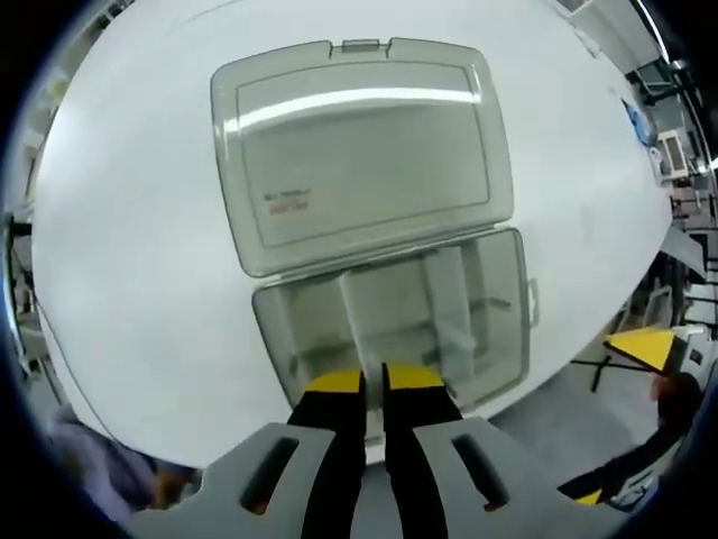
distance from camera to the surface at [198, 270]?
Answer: 0.146 metres
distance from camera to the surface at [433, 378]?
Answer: 0.083 metres
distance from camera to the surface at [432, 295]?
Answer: 0.171 metres
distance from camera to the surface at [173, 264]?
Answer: 0.142 metres
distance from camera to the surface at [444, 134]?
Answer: 0.121 metres
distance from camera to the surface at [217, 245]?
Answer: 0.148 metres
